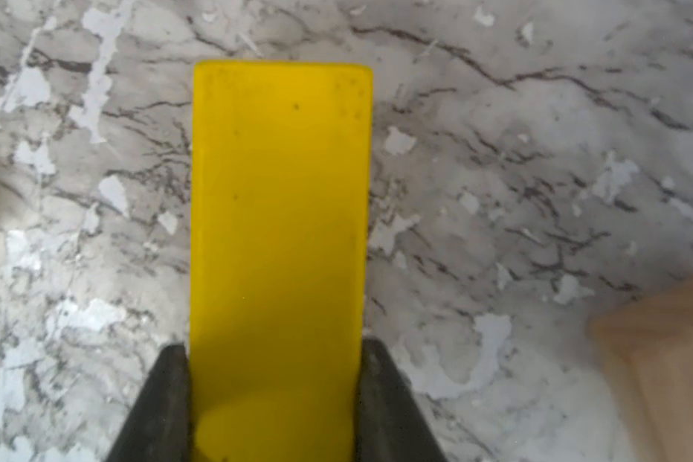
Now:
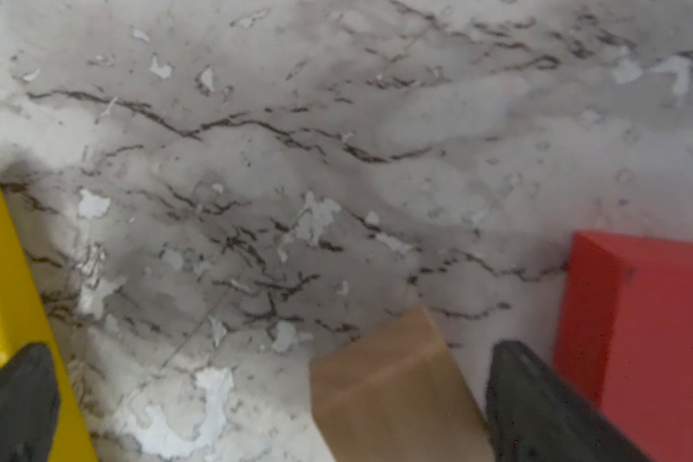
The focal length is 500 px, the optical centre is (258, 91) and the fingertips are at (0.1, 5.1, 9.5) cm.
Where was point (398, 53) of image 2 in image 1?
out of view
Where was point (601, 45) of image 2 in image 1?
out of view
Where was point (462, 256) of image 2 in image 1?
out of view
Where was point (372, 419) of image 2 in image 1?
[688, 372]
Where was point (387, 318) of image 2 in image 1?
[669, 281]
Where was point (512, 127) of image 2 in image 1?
out of view
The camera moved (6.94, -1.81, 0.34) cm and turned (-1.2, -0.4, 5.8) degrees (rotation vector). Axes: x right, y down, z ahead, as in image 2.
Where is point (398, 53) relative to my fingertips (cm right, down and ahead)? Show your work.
In image 1: out of view, so can't triangulate
Depth by eye ≈ 10.4 cm
Right of the camera = (x - centre x) · depth / focal length = (398 - 258) · 10.4 / 500 = 2.9 cm
Down from the camera = (y - centre y) · depth / focal length = (53 - 91) · 10.4 / 500 = -0.8 cm
From the fingertips = (right, down, depth) - fingertips = (2.9, -0.8, 10.4) - (0.1, 5.1, 9.5) = (2.8, -5.9, 0.9) cm
Is that point where the fingertips would close? no
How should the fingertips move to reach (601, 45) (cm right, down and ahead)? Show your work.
In image 1: out of view, so can't triangulate
Depth by eye ≈ 10.3 cm
Right of the camera = (x - centre x) · depth / focal length = (601 - 258) · 10.3 / 500 = 7.1 cm
Down from the camera = (y - centre y) · depth / focal length = (45 - 91) · 10.3 / 500 = -0.9 cm
From the fingertips = (right, down, depth) - fingertips = (7.1, -0.9, 10.3) - (0.1, 5.1, 9.5) = (7.0, -6.0, 0.8) cm
Is that point where the fingertips would close? no
